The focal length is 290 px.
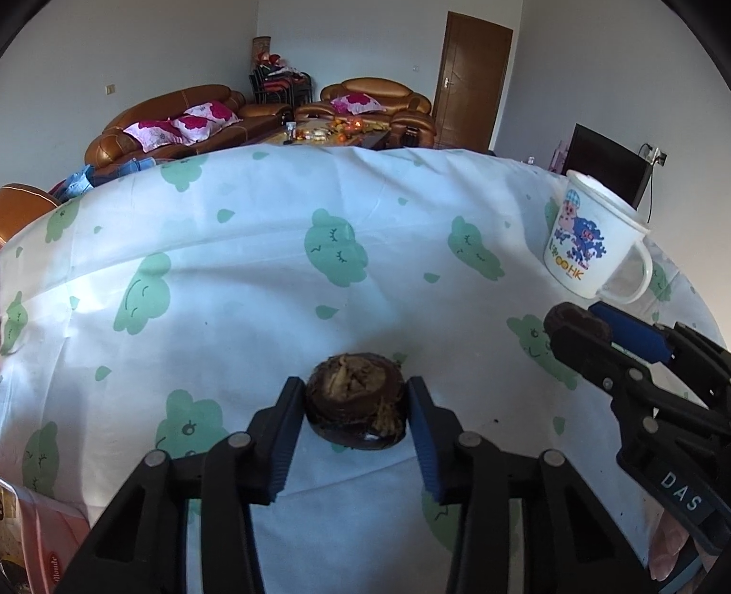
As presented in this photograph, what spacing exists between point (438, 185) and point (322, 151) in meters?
0.107

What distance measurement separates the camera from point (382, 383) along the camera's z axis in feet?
0.358

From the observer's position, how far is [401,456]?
117 mm

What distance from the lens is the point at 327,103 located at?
280.8cm

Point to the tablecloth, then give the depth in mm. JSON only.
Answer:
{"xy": [249, 281], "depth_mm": 180}

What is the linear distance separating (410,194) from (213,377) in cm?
20.4

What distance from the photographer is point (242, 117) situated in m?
2.455

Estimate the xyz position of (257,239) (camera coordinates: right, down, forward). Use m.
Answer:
(-0.079, -0.043, 0.202)

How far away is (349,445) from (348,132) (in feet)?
6.296

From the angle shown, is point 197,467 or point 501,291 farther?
point 501,291

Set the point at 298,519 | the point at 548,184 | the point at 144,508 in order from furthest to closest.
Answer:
the point at 548,184 → the point at 298,519 → the point at 144,508

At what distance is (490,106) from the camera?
10.255 ft

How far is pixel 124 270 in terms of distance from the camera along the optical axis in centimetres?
16.3

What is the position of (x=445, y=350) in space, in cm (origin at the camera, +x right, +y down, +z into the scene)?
(4.6, 3.1, 16.3)

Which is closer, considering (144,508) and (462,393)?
(144,508)

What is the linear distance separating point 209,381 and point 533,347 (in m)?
0.198

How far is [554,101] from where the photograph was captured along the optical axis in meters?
1.945

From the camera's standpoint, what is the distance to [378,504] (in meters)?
0.100
